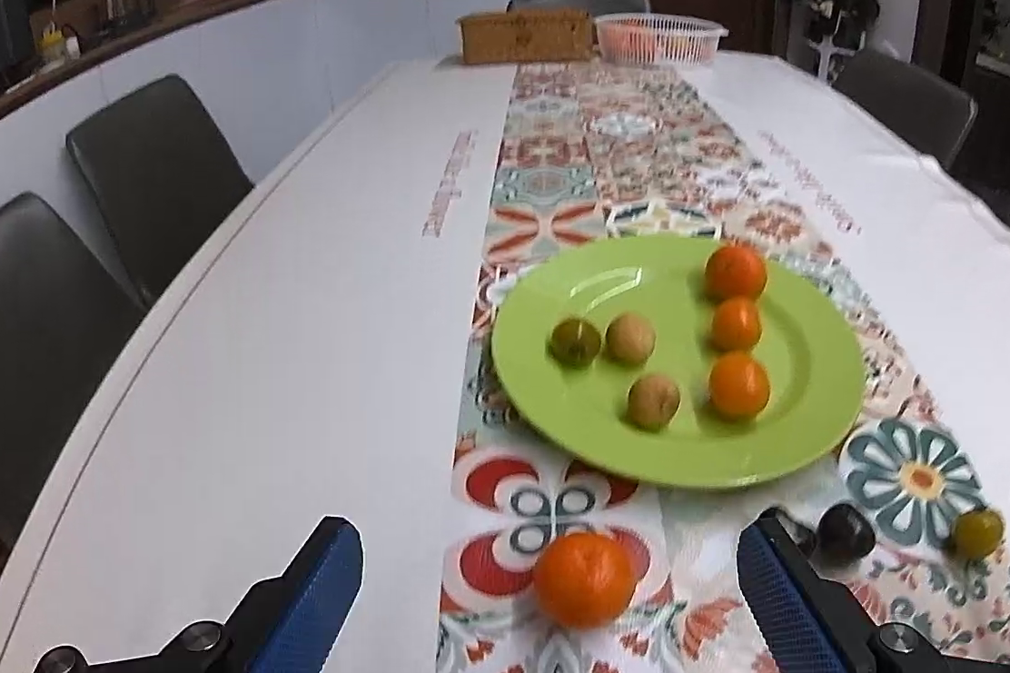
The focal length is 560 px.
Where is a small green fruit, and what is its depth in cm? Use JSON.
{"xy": [976, 533], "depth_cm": 20.4}
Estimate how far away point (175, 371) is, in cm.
34.1
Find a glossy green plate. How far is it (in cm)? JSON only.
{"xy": [817, 412], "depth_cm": 27.2}
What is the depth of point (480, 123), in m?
0.68
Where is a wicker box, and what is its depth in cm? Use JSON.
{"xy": [522, 34], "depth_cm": 92.9}
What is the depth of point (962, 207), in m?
0.51
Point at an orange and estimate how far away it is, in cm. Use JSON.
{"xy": [585, 578], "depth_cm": 19.7}
